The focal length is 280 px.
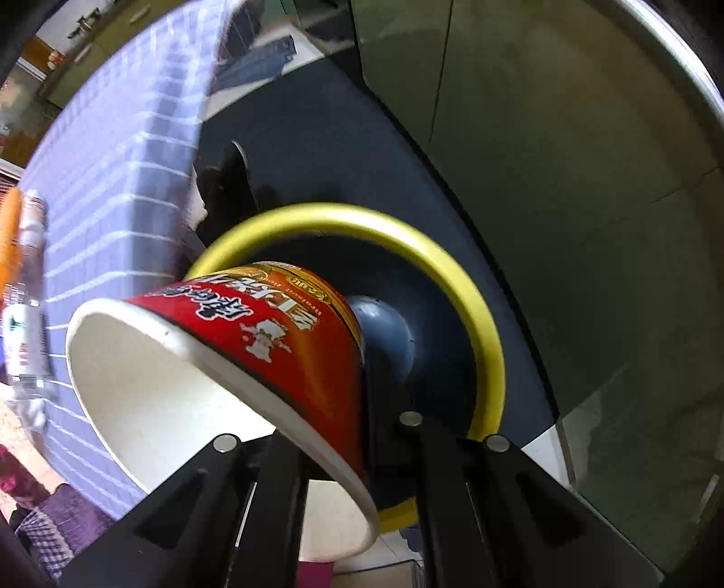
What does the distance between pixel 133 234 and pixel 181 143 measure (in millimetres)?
91

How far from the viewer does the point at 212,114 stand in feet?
3.202

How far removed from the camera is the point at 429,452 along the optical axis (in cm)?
6.4

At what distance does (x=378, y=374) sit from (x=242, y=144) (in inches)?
45.01

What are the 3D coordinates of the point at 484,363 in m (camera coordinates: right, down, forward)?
(0.073, 0.039, 0.146)

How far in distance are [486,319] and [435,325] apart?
45 mm

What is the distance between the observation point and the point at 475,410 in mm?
149

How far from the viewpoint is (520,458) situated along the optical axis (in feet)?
0.187

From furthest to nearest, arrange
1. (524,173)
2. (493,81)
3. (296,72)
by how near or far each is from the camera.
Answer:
(296,72) → (524,173) → (493,81)

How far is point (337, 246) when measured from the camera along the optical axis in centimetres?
18.1

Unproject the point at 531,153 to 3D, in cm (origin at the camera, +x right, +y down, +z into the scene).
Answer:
(27.9, -23.1, 34.1)

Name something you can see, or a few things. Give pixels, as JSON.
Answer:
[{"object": "red instant-noodle cup", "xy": [254, 334]}]

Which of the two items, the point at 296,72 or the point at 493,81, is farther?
the point at 296,72

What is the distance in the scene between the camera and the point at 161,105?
0.158 metres

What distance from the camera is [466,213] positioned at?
806mm

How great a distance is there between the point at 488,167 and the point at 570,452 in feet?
3.334

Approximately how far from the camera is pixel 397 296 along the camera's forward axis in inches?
7.82

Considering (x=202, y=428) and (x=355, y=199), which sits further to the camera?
(x=355, y=199)
